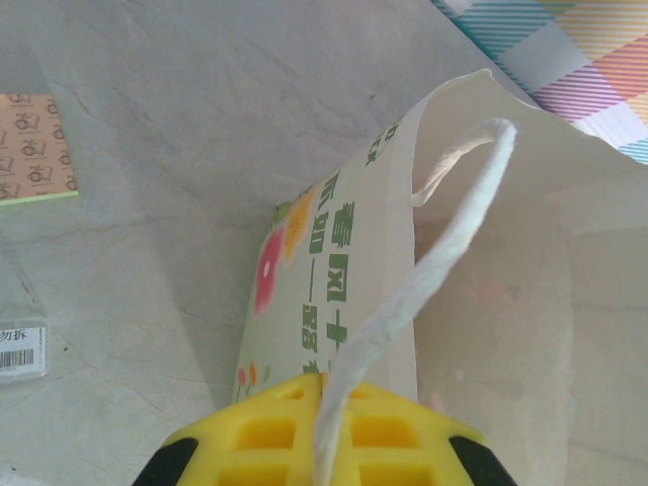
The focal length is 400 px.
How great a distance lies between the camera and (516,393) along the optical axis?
24.1 centimetres

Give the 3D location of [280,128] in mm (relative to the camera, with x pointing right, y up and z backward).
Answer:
(-37, 116, -398)

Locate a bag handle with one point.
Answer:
(446, 243)

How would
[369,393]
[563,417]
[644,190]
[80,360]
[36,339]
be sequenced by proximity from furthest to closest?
[80,360]
[36,339]
[563,417]
[644,190]
[369,393]

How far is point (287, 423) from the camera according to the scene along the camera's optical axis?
7.0cm

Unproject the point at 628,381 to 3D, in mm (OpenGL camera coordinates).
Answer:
(154, -68, -196)

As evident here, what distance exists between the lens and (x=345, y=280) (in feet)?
0.44

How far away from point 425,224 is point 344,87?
20.8 centimetres

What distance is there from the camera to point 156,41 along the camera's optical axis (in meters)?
0.35

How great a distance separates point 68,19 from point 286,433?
386 millimetres

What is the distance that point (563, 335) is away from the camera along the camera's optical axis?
224 millimetres

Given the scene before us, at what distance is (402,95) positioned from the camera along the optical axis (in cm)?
48.0

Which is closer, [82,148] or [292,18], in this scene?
[82,148]

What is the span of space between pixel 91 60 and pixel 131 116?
0.177 feet

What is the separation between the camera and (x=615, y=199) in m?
0.20

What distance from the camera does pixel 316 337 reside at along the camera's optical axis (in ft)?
0.50

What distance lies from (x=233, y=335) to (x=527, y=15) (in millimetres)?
549

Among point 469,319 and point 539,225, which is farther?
point 469,319
